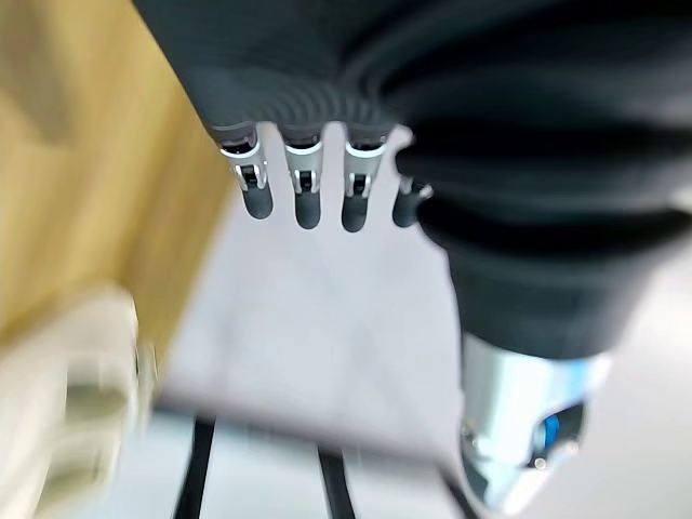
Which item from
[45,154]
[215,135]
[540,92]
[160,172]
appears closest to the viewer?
[540,92]

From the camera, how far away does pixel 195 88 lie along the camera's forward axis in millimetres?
73

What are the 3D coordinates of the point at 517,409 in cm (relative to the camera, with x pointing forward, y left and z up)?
(7.5, -3.6, -2.9)

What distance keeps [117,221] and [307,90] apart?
232 mm

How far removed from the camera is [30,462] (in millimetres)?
196

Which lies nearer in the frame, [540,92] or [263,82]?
[540,92]

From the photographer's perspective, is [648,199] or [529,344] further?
[529,344]

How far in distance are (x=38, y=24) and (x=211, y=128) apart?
0.349ft

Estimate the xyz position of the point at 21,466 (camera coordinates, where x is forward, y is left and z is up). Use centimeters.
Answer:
(19.1, 19.5, -10.9)

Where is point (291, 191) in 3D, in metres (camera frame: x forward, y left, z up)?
(0.325, 0.060, 0.086)

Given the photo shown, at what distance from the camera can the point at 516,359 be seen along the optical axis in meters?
0.066

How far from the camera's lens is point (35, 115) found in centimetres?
14.4

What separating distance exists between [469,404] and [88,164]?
0.746ft

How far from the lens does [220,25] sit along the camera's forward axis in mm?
50

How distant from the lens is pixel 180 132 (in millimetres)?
239

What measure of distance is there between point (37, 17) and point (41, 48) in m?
0.012

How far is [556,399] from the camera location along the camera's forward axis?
0.069 m

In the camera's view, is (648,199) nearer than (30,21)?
Yes

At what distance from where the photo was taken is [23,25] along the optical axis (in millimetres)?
122

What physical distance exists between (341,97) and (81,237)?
220mm

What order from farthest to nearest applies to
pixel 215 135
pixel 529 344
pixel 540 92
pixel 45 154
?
pixel 45 154, pixel 215 135, pixel 529 344, pixel 540 92

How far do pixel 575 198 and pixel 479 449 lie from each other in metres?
0.074

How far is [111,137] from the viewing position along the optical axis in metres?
0.195
